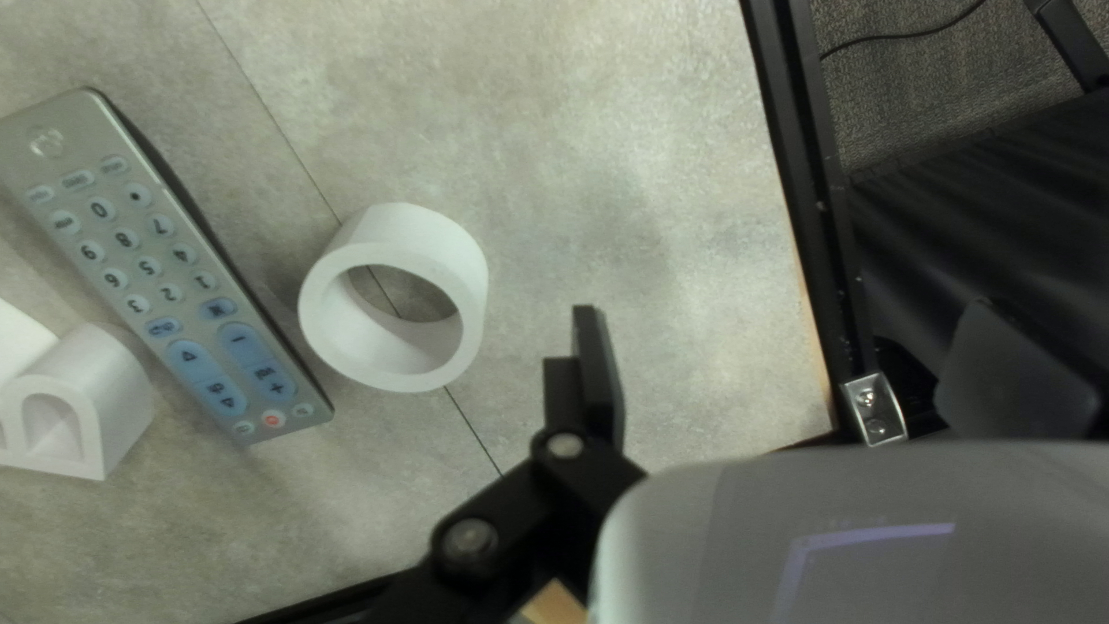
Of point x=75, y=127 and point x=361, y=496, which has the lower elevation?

Point x=361, y=496.

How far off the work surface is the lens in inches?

9.3 inches.

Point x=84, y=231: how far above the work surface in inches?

1.1 inches.

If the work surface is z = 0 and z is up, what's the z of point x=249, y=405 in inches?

0.8 inches.

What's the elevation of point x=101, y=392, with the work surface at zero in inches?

1.2 inches.

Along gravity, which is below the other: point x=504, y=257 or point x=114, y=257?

Point x=504, y=257.

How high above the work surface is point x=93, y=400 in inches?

1.5 inches.

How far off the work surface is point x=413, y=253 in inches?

1.5 inches.

